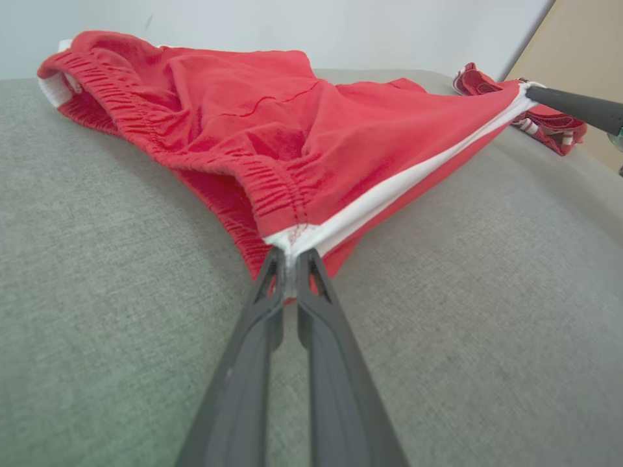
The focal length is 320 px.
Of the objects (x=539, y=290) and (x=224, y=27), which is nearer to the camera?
(x=539, y=290)

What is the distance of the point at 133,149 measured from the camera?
0.517 ft

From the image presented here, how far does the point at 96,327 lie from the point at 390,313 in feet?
0.360

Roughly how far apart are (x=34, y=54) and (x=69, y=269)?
351 mm

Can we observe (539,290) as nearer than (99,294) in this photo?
No

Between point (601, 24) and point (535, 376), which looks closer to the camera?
point (535, 376)

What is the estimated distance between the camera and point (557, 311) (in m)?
0.186

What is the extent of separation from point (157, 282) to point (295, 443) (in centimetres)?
7.0

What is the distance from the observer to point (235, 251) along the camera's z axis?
0.132 m

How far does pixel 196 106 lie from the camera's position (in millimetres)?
169

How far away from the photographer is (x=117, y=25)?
0.334 metres

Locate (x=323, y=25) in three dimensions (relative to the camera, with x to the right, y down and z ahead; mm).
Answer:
(20, -353, 528)

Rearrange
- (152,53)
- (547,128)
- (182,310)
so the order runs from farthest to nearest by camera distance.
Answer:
1. (547,128)
2. (152,53)
3. (182,310)

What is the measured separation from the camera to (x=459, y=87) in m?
0.440

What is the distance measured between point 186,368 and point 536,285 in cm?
19.5

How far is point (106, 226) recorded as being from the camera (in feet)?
0.394

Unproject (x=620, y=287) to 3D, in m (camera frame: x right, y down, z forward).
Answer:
(0.219, 0.038, 0.235)

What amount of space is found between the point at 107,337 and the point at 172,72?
6.01 inches

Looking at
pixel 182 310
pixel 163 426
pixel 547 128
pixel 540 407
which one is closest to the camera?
pixel 163 426

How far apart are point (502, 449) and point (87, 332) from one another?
149 mm

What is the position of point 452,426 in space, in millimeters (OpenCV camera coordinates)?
(50, 69, 117)

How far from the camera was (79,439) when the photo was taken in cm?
7.7

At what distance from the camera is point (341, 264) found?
146 mm
